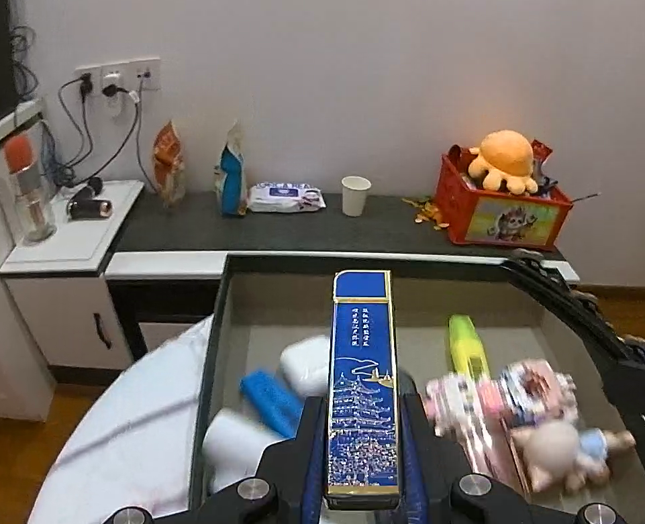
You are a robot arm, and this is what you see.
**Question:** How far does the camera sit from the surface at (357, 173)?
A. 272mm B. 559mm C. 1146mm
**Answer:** C

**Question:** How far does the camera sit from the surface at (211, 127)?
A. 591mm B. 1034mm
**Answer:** B

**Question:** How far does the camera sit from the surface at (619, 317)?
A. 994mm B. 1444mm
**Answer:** B

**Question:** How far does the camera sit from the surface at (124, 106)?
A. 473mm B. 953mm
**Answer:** B

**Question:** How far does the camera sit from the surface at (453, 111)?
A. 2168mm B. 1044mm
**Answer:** B

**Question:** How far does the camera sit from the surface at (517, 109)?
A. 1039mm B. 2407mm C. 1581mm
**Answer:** A

